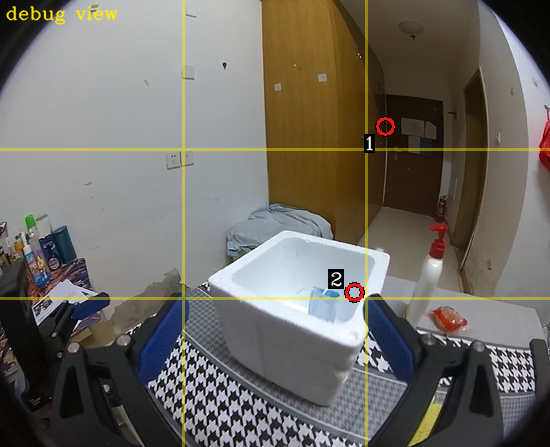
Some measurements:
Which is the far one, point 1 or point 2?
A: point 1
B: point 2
A
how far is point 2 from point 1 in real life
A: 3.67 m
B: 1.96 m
A
